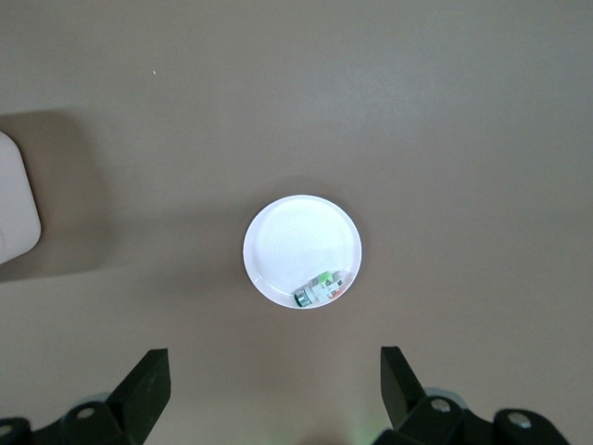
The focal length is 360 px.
**In this image, is the pink plate at (287, 242) narrower than 32 centimeters? Answer in JSON.**
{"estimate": true}

**Report the depth value at the pink plate at (287, 242). In centimeters, please. Answer in JSON.**
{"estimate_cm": 57.0}

